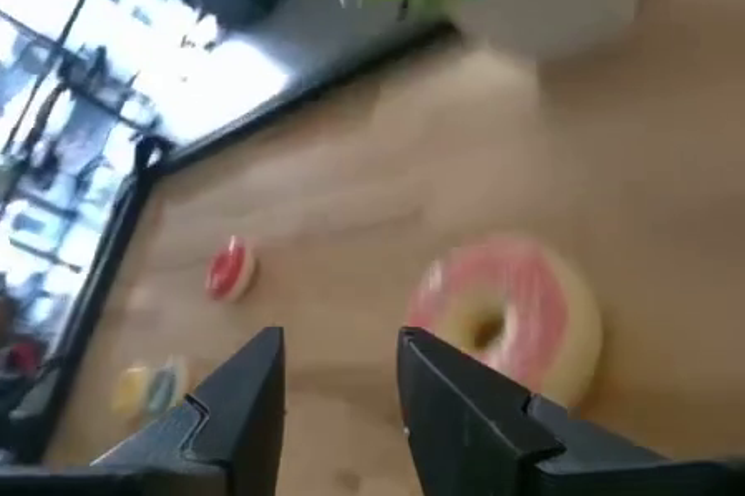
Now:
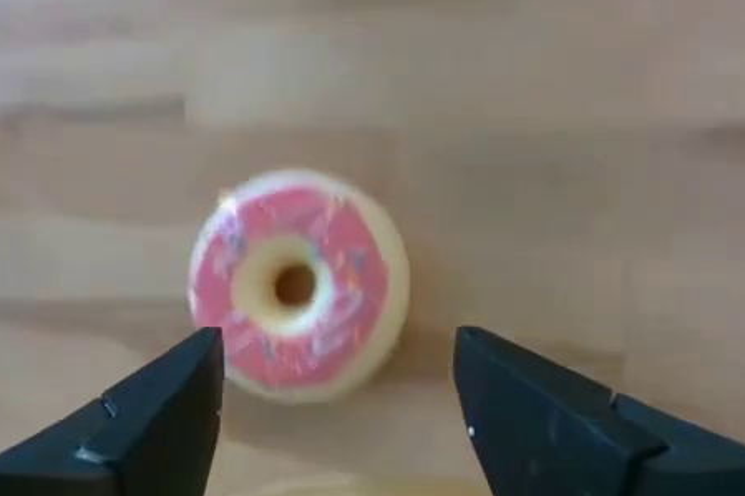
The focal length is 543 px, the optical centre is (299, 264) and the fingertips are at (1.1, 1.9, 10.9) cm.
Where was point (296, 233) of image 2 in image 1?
[489, 284]
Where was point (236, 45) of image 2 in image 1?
[468, 162]
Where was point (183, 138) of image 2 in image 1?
[419, 235]
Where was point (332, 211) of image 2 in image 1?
[519, 261]
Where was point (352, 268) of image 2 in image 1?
[533, 307]
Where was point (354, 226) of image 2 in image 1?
[537, 272]
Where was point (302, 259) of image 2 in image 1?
[496, 308]
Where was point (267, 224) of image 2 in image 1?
[465, 278]
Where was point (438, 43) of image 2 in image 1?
[638, 132]
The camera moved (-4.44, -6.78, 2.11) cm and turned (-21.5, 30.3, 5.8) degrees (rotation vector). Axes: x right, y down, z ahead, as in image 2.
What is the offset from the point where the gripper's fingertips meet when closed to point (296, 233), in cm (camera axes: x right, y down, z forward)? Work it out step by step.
Same point in image 1: (489, 284)
Lens distortion: small
Without the rotation = (489, 284) rotated by (21.5, -30.3, -5.8) degrees = (183, 66)
Parallax in y = 66 − 233 = -167 px
Pixels from centre = 66 − 264 = -198 px
Depth = (focal length × move down − pixels from centre × move ahead) ÷ parallax = (543 × (-6.78) − (-198) × 2.11) ÷ (-167) = (-3681.54 − (-417.78)) ÷ (-167) = -3263.76 ÷ (-167) = 19.5 cm
Right of the camera = (x − centre x) × depth ÷ focal length = (296 − 299) × 19.5 ÷ 543 = -0.1 cm
Down from the camera = (y − centre y) × depth ÷ focal length = (233 − 264) × 19.5 ÷ 543 = -1.1 cm
From the fingertips = (right, down, depth) − fingertips = (-0.1, -1.1, 19.5) − (1.1, 1.9, 10.9) = (-1.2, -3.0, 8.6) cm
Is that point where the fingertips would close? no
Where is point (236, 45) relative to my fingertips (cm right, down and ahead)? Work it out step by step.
Same point in image 1: (468, 162)
Lens distortion: small
Without the rotation = (468, 162) rotated by (21.5, -30.3, -5.8) degrees = (149, -82)
Parallax in y = -82 − 45 = -127 px
Pixels from centre = -82 − 264 = -346 px
Depth = (focal length × move down − pixels from centre × move ahead) ÷ parallax = (543 × (-6.78) − (-346) × 2.11) ÷ (-127) = (-3681.54 − (-730.06)) ÷ (-127) = -2951.48 ÷ (-127) = 23.2 cm
Right of the camera = (x − centre x) × depth ÷ focal length = (236 − 299) × 23.2 ÷ 543 = -2.7 cm
Down from the camera = (y − centre y) × depth ÷ focal length = (45 − 264) × 23.2 ÷ 543 = -9.4 cm
From the fingertips = (right, down, depth) − fingertips = (-2.7, -9.4, 23.2) − (1.1, 1.9, 10.9) = (-3.8, -11.3, 12.3) cm
Is that point where the fingertips would close? no
